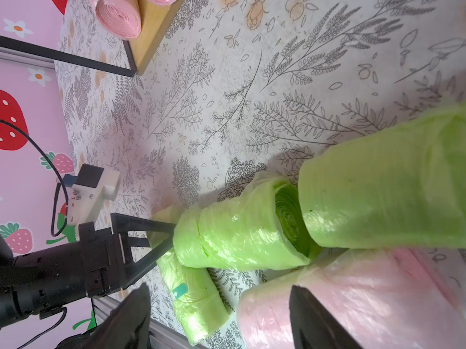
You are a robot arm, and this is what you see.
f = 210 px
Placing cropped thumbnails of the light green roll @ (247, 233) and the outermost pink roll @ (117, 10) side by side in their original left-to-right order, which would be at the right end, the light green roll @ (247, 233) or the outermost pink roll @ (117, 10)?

the light green roll

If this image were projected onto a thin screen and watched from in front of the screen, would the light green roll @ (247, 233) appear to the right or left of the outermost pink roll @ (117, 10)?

right

